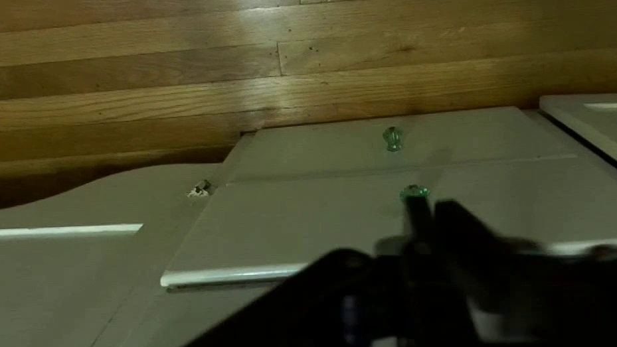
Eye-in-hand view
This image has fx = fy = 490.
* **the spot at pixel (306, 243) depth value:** 46.0 cm.
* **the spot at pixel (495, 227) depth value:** 43.7 cm.
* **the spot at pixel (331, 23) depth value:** 82.2 cm.
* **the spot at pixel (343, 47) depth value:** 83.5 cm.
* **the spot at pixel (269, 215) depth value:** 52.8 cm.
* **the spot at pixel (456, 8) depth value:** 79.4 cm.
